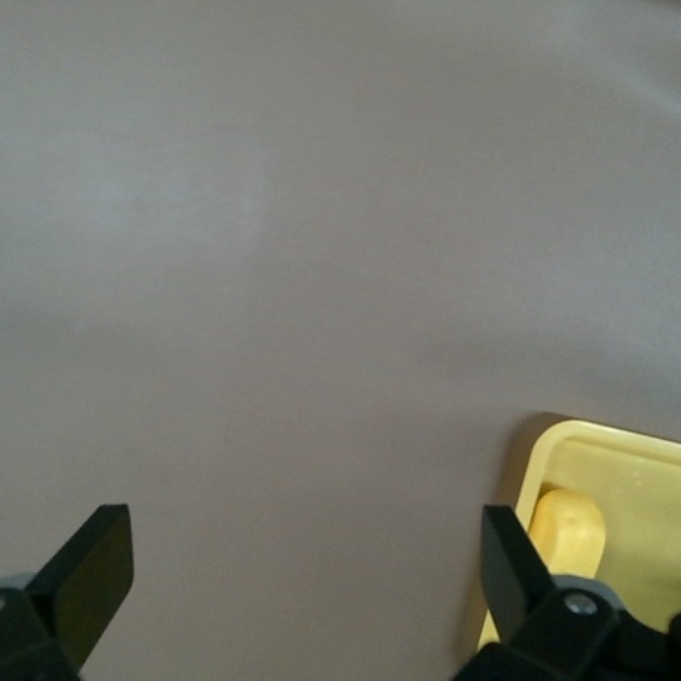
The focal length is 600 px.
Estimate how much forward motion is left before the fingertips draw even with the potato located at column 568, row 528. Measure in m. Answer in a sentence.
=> For the fingertips to be even with the potato located at column 568, row 528, the arm must advance 0.300 m.
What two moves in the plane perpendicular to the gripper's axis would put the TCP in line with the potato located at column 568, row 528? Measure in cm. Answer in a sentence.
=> The sideways and vertical offset from the gripper's axis to the potato located at column 568, row 528 is 18.8 cm right and 13.2 cm down.
